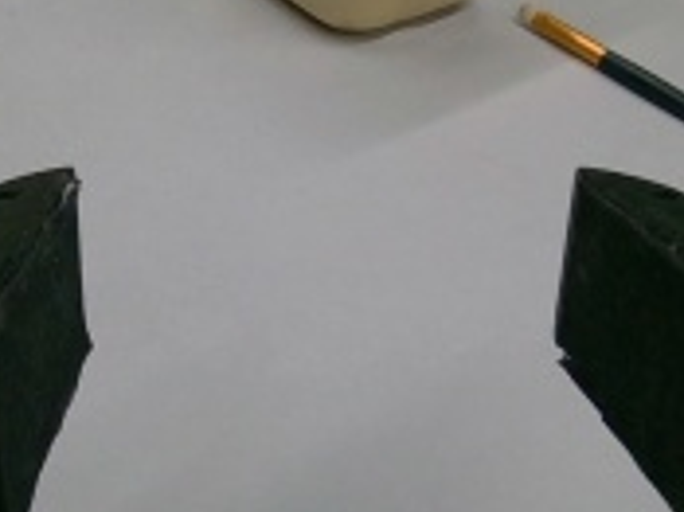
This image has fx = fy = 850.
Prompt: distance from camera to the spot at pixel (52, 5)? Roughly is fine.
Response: I'd say 0.33 meters.

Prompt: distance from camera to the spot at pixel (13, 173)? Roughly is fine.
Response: I'd say 0.25 meters.

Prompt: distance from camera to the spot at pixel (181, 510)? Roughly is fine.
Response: I'd say 0.18 meters.

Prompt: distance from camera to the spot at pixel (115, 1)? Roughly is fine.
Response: I'd say 0.33 meters.

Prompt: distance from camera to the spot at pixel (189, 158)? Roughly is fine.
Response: I'd say 0.27 meters.

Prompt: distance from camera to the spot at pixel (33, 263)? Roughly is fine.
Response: I'd say 0.08 meters.

